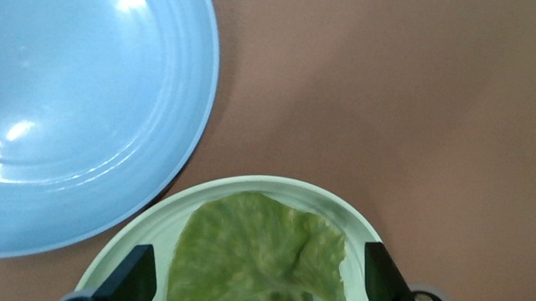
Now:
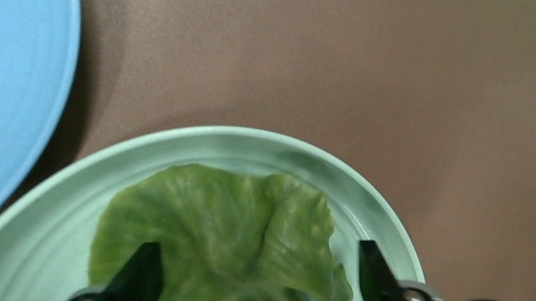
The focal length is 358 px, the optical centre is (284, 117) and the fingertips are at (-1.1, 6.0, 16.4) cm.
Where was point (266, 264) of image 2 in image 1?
[298, 275]
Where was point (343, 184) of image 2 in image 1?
[355, 225]
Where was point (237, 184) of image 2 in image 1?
[284, 213]
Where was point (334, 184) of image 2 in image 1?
[349, 225]
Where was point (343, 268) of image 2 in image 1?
[343, 284]
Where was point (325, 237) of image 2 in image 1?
[338, 262]
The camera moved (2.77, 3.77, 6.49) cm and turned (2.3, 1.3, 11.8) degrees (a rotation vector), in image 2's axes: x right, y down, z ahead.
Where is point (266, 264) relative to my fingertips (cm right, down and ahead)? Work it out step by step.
Match in image 1: (298, 275)
Lens distortion: small
With the camera's turn undone = (298, 275) rotated by (-2.3, -1.3, -11.8) degrees = (324, 287)
Parallax in x = 324 − 266 = 58 px
Pixels from centre = 324 − 284 = 40 px
Depth = (focal length × move right − pixels from centre × move ahead) / parallax = (358 × 2.77 − 40 × 6.49) / 58 = (991.66 − 259.6) / 58 = 732.06 / 58 = 12.6 cm
Right of the camera = (x − centre x) × depth / focal length = (266 − 284) × 12.6 / 358 = -0.6 cm
Down from the camera = (y − centre y) × depth / focal length = (264 − 117) × 12.6 / 358 = 5.2 cm
Offset = (right, down, depth) − fingertips = (-0.6, 5.2, 12.6) − (-1.1, 6.0, 16.4) = (0.5, -0.8, -3.8) cm
Would closing now pinch that exact spot? maybe
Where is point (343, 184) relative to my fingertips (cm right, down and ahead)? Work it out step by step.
Match in image 1: (355, 225)
Lens distortion: small
With the camera's turn undone = (355, 225) rotated by (-2.3, -1.3, -11.8) degrees = (370, 224)
Parallax in y = 224 − 184 = 40 px
Pixels from centre = 224 − 117 = 107 px
Depth = (focal length × move down − pixels from centre × move ahead) / parallax = (358 × 3.77 − 107 × 6.49) / 40 = (1349.66 − 694.43) / 40 = 655.23 / 40 = 16.4 cm
Right of the camera = (x − centre x) × depth / focal length = (343 − 284) × 16.4 / 358 = 2.7 cm
Down from the camera = (y − centre y) × depth / focal length = (184 − 117) × 16.4 / 358 = 3.1 cm
Offset = (right, down, depth) − fingertips = (2.7, 3.1, 16.4) − (-1.1, 6.0, 16.4) = (3.8, -2.9, 0.0) cm
Would closing now pinch that exact spot? no
